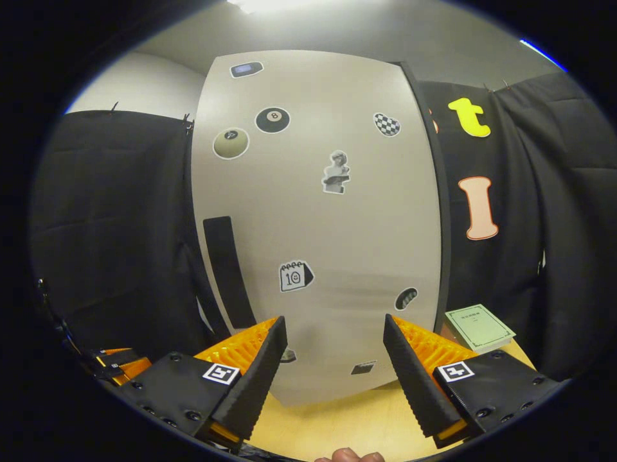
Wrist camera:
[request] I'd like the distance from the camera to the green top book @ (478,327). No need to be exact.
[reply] Roughly 0.40 meters.
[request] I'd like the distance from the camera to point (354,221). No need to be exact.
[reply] Roughly 0.25 meters.
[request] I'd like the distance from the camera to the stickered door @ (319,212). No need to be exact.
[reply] Roughly 0.24 meters.
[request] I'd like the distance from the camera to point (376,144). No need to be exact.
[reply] Roughly 0.25 meters.
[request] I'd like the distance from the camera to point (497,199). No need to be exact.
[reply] Roughly 0.60 meters.
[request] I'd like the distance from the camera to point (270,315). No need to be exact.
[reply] Roughly 0.23 meters.
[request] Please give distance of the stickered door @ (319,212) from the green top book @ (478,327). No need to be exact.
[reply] Roughly 0.65 meters.
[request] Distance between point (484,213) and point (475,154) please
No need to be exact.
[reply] Roughly 0.31 meters.
